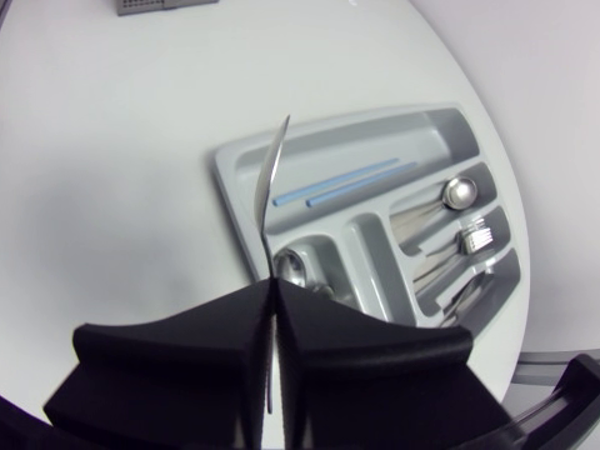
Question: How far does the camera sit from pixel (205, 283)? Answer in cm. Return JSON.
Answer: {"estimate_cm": 22.2}

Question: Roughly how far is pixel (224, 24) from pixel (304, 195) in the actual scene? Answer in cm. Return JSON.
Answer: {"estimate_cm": 24.7}

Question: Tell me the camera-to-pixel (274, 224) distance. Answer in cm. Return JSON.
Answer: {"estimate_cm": 25.4}

